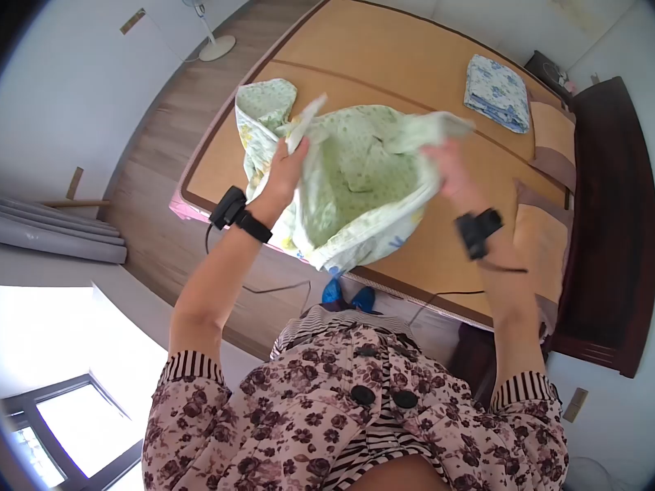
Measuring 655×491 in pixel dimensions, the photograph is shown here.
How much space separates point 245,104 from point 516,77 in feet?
5.065

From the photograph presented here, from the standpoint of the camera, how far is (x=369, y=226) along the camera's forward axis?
594 millimetres

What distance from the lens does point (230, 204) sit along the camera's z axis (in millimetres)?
361

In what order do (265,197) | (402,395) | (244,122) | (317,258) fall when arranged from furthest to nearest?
(244,122) > (317,258) > (265,197) > (402,395)

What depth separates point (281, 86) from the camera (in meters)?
1.064

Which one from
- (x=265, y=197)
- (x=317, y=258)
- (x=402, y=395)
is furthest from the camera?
(x=317, y=258)

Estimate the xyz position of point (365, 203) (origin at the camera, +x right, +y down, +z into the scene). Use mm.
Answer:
(145, -162, 959)

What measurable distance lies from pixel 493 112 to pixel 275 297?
1.599 m

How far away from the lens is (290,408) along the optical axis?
187mm

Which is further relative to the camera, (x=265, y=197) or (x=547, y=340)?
(x=547, y=340)

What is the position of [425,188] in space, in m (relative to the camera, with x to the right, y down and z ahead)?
(0.163, -0.097, 0.393)

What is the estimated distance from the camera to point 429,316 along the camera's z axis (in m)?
1.397

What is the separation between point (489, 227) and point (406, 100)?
38.04 inches

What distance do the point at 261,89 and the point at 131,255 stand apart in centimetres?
156.6

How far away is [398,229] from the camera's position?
626 millimetres

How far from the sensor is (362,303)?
136.7 cm

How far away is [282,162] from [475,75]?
51.38 inches

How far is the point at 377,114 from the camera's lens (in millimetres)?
993

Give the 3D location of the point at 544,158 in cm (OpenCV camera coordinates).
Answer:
(121.3, -50.0, 96.8)

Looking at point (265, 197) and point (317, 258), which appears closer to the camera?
point (265, 197)

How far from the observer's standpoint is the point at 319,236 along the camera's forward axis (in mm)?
760

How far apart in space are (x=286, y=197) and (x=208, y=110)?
2.131m

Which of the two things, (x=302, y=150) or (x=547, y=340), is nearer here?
(x=302, y=150)
